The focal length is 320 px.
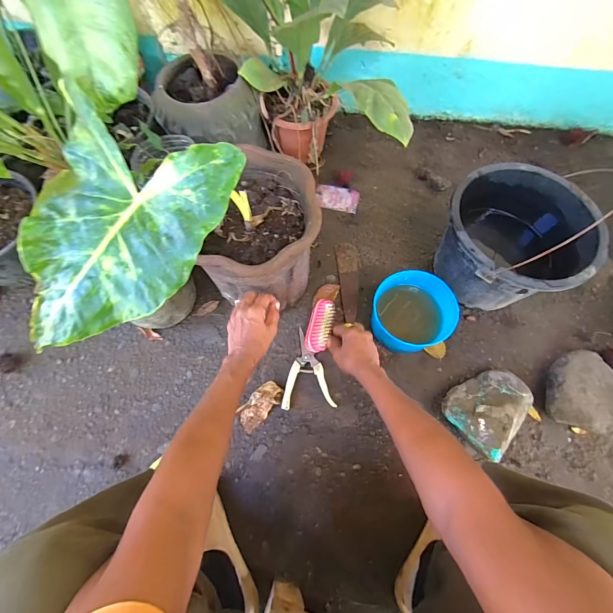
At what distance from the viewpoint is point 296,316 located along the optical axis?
2.477 ft

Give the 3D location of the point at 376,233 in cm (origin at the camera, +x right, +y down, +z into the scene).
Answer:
(18.0, -18.9, 83.2)

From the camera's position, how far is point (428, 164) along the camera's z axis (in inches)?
35.87

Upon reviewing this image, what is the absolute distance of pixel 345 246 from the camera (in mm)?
809

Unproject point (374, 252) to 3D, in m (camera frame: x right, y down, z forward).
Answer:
(0.170, -0.137, 0.809)

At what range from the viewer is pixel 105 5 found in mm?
256

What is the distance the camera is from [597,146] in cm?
94.0

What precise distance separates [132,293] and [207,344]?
43.6 centimetres

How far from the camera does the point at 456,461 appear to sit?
306 millimetres

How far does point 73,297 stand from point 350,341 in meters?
0.393

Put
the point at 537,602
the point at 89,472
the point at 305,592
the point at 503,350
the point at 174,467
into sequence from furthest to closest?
the point at 503,350
the point at 89,472
the point at 305,592
the point at 174,467
the point at 537,602

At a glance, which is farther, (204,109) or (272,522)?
(204,109)

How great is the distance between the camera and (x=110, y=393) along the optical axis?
2.259ft

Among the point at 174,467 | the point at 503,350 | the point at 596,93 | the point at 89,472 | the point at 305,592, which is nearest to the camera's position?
the point at 174,467

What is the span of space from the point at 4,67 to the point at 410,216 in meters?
0.811

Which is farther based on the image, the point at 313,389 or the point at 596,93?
the point at 596,93

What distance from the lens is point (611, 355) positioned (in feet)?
2.279

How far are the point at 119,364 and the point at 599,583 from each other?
78.9 centimetres

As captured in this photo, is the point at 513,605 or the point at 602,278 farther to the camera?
the point at 602,278

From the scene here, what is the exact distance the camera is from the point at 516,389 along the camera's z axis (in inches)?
24.51

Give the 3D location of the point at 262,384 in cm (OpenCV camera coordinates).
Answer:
(-9.2, 16.5, 68.1)

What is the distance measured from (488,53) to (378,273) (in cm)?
98.8

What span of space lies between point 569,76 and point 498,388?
0.835 metres
